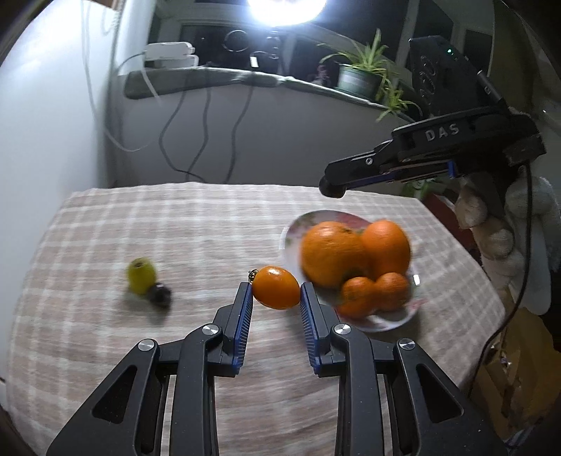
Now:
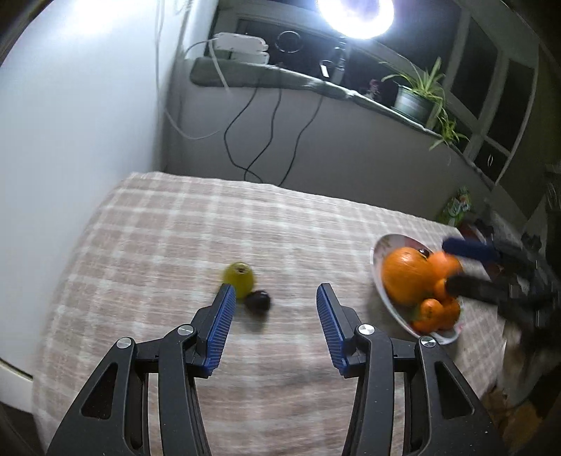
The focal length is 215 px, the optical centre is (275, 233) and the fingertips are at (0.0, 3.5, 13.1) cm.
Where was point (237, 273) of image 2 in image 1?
[134, 269]
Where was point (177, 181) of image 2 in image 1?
[108, 194]
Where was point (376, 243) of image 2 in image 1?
[292, 222]
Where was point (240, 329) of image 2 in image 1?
[142, 323]
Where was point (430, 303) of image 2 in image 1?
[355, 283]
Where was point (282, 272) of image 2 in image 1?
[189, 264]
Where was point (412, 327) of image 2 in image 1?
[339, 313]
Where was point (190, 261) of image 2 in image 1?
[108, 264]
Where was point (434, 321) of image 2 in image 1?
[363, 302]
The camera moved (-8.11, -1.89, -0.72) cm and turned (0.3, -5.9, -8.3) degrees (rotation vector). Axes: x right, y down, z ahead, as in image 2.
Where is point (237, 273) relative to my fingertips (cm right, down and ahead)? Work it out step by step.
In image 1: (134, 269)
Lens distortion: too large to triangulate
Estimated depth ≈ 18.5 cm
Right of the camera = (x - centre x) × depth / focal length = (237 - 275) × 18.5 / 215 = -3.3 cm
Down from the camera = (y - centre y) × depth / focal length = (273 - 233) × 18.5 / 215 = 3.4 cm
Offset = (right, down, depth) - fingertips = (-3.3, 3.4, 18.5) - (0.0, 3.5, 13.1) = (-3.3, -0.1, 5.4) cm
Between the fingers? no
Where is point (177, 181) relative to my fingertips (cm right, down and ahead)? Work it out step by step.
In image 1: (108, 194)
Lens distortion: too large to triangulate
Estimated depth ≈ 29.8 cm
Right of the camera ≈ -15.1 cm
Down from the camera ≈ -7.9 cm
Offset = (right, down, depth) - fingertips = (-15.1, -7.9, 29.8) - (0.0, 3.5, 13.1) = (-15.1, -11.4, 16.7) cm
Between the fingers? no
